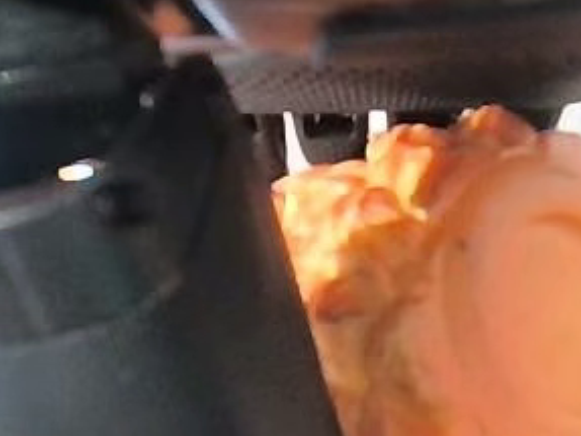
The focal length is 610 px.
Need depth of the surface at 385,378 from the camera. ~3.7 in
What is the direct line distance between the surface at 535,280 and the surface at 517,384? ~0.7 in
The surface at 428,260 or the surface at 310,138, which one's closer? the surface at 428,260
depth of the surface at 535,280 ~4.0 in
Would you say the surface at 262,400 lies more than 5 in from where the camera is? no
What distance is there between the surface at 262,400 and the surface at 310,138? ~3.5 in
